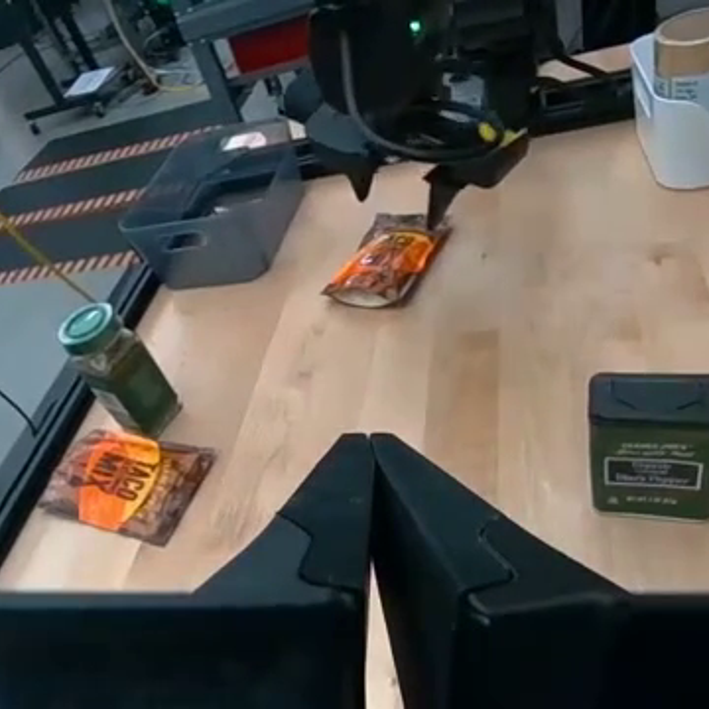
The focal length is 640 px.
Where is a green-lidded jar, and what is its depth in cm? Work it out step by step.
Pixel: (134, 392)
Opposite edges: (79, 309), (161, 432)
Size in the image = √((161 - 79)² + (432 - 309)²) = 148 px
True size ≈ 11.5 cm
Depth = focal length · true size / size in the image = 640 · 11.5 / 148 = 49.7 cm
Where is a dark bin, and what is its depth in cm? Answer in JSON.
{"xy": [205, 225], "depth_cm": 59.7}
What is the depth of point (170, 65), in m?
4.574
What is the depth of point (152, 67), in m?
4.534
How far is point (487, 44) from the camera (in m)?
0.598
